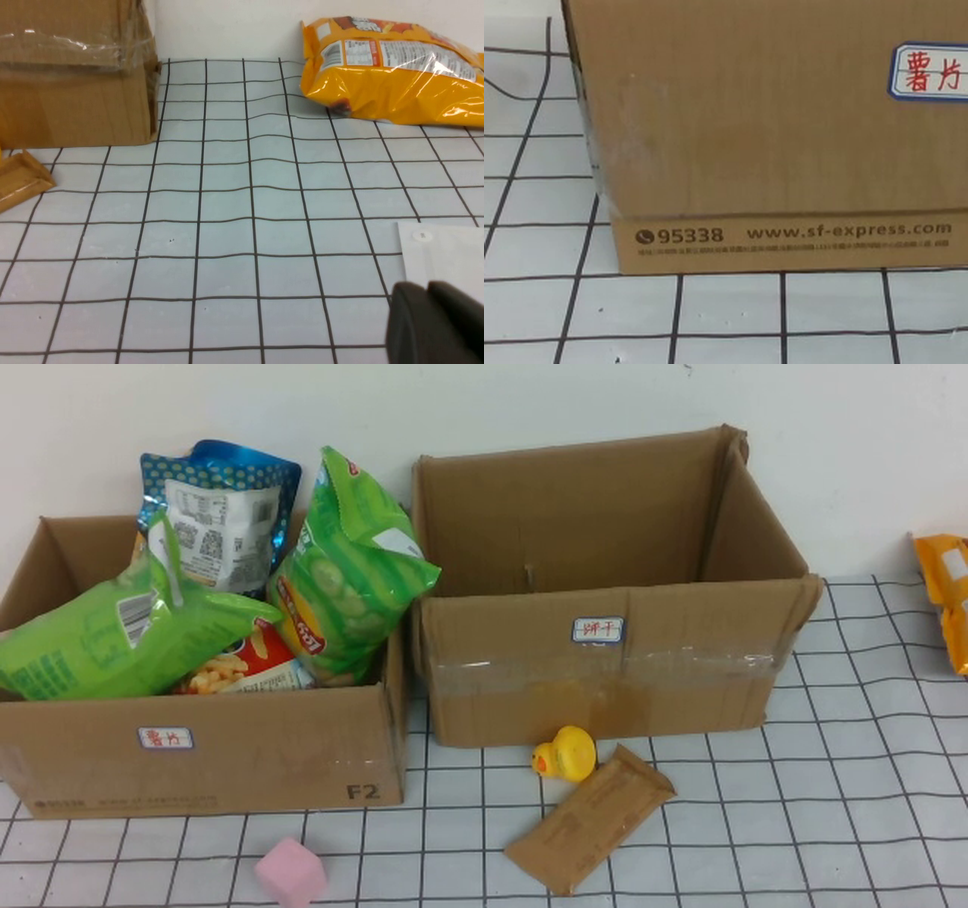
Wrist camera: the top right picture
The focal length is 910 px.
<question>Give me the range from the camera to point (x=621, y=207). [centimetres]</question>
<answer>approx. 41.1 centimetres</answer>
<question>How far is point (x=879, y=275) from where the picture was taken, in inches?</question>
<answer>approx. 16.9 inches</answer>
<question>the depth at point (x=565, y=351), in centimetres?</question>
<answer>approx. 40.6 centimetres</answer>
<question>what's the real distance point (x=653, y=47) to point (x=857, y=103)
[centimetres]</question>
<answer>approx. 8.4 centimetres</answer>
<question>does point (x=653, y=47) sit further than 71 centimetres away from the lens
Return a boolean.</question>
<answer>false</answer>
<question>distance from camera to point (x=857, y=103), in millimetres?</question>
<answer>approx. 370 millimetres</answer>
